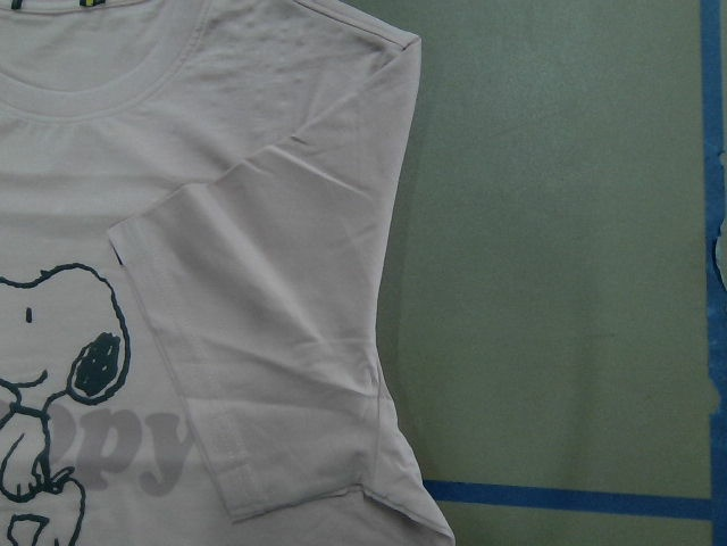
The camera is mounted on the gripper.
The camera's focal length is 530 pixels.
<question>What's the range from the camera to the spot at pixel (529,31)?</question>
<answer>0.29 m</answer>
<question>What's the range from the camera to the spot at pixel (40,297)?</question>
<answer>0.30 m</answer>
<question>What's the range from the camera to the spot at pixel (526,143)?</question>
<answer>0.28 m</answer>
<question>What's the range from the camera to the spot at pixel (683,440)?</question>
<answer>0.26 m</answer>
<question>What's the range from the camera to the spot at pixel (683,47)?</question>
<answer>0.28 m</answer>
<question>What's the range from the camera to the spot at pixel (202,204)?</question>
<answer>0.30 m</answer>
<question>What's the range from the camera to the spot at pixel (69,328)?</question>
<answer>0.30 m</answer>
